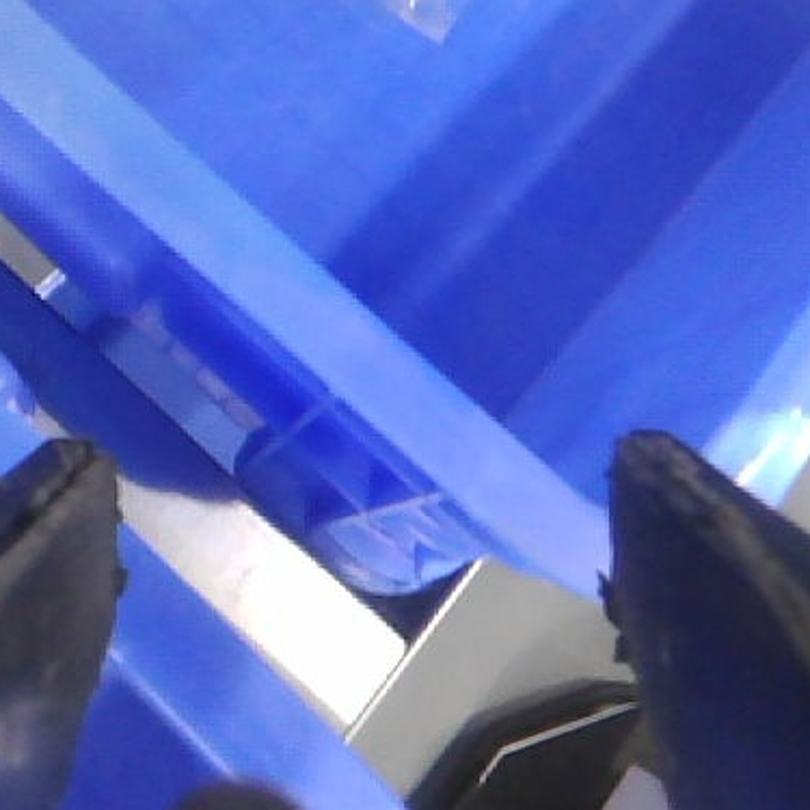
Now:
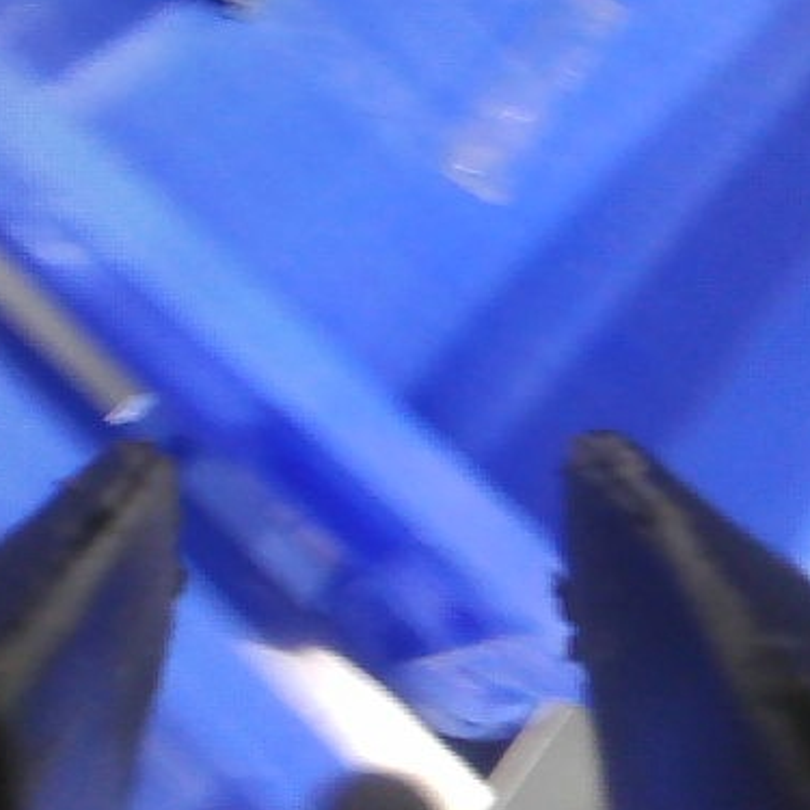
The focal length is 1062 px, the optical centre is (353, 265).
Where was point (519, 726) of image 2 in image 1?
[449, 583]
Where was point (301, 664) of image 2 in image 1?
[218, 528]
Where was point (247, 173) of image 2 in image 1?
[162, 4]
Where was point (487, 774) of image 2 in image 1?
[410, 634]
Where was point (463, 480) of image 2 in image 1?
[370, 332]
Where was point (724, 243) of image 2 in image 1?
[682, 85]
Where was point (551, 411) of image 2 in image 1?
[492, 264]
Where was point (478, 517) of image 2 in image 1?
[386, 372]
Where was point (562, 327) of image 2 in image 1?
[506, 175]
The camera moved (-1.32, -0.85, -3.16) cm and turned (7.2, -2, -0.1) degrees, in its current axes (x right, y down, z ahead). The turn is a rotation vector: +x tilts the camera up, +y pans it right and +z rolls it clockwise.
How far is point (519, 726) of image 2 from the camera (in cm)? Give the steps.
In image 1: (449, 583)
Lens distortion: small
With the camera's turn undone = (449, 583) rotated by (-7.2, 2, 0.1) degrees = (491, 737)
Shift in x = 491 − 519 = -28 px
Pixels from centre = 491 − 353 = 138 px
Depth = (focal length × move right − pixels from centre × move ahead) / shift = (1062 × (-1.32) − 138 × (-3.16)) / (-28) = (-1401.84 − (-436.08)) / (-28) = -965.76 / (-28) = 34.5 cm
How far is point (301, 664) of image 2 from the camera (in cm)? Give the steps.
In image 1: (218, 528)
Lens distortion: small
With the camera's turn undone = (218, 528) rotated by (-7.2, 2, 0.1) degrees = (250, 673)
Shift in x = 250 − 301 = -51 px
Pixels from centre = 250 − 353 = -103 px
Depth = (focal length × move right − pixels from centre × move ahead) / shift = (1062 × (-1.32) − (-103) × (-3.16)) / (-51) = (-1401.84 − 325.48) / (-51) = -1727.32 / (-51) = 33.9 cm
